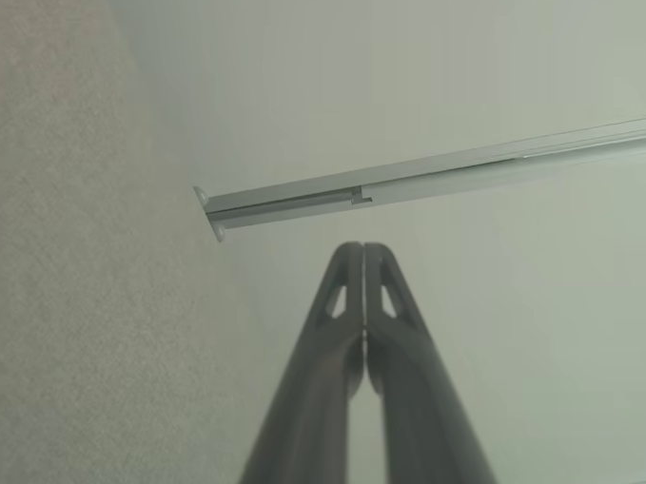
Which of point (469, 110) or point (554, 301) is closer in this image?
point (469, 110)

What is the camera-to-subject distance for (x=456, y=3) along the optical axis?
60.0cm

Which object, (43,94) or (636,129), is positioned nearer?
(43,94)

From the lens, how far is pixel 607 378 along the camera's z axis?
39.58 inches

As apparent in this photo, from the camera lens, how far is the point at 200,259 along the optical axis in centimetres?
40.2

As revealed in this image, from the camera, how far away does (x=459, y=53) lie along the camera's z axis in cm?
63.7

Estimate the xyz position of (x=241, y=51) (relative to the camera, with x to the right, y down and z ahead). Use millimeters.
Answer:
(-112, -265, 649)

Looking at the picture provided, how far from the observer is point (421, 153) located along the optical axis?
727 millimetres

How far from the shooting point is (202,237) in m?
0.417

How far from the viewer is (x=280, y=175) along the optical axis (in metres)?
0.756

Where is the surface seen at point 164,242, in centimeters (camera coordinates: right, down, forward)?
(-11.1, 0.0, 34.1)

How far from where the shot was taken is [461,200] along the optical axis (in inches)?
30.45

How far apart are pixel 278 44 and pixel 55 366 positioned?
53.7 centimetres

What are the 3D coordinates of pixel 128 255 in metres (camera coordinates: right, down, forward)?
(-0.116, 0.008, 0.293)

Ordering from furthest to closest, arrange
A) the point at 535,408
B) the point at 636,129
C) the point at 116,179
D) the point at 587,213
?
1. the point at 535,408
2. the point at 587,213
3. the point at 636,129
4. the point at 116,179

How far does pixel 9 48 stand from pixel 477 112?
1.992ft

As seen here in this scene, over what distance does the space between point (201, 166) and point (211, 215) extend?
0.317ft

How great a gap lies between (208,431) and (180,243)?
140 millimetres

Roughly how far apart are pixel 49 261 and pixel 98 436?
0.289ft

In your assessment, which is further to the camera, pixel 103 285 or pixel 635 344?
pixel 635 344

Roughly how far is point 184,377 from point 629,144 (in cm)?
74.5

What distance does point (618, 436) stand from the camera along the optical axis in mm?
1120

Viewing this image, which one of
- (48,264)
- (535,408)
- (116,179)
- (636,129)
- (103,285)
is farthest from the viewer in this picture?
(535,408)
